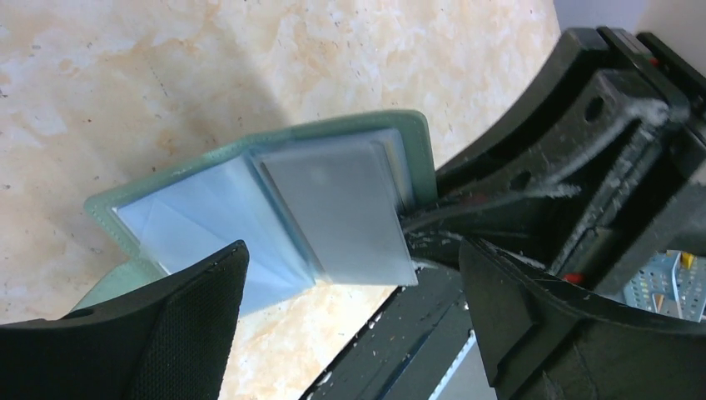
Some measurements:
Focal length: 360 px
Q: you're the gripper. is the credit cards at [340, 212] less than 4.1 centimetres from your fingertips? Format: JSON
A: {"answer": true}
